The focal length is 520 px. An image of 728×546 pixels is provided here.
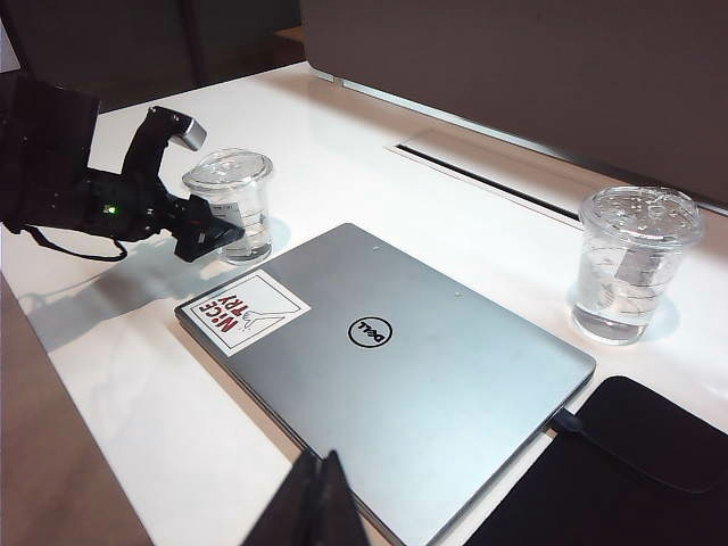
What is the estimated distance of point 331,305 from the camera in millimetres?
503

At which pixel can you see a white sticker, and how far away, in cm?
[241, 311], 49.9 cm

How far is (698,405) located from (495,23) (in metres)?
0.585

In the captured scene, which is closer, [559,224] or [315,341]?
[315,341]

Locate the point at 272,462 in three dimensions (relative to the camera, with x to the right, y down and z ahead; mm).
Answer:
(-73, 143, 387)

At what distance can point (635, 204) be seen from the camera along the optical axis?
0.440m

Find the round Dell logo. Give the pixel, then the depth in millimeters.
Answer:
[364,332], 471 millimeters

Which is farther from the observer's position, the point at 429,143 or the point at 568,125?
the point at 429,143

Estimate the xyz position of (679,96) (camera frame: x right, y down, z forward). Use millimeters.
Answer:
(370, -210, 622)

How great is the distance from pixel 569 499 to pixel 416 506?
0.346ft

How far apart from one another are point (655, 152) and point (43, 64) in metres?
2.509

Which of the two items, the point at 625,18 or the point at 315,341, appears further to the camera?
the point at 625,18

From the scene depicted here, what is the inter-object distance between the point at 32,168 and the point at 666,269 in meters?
0.503

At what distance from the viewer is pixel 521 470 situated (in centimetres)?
37.7

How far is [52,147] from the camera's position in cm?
40.0

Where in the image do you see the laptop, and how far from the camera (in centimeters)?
(432,375), 42.8 centimeters

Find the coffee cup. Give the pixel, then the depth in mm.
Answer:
(232, 206), 538 mm

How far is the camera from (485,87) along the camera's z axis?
82.7cm

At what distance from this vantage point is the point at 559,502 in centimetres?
35.2

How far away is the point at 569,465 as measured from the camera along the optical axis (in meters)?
0.375

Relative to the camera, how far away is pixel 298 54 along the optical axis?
287.8 centimetres
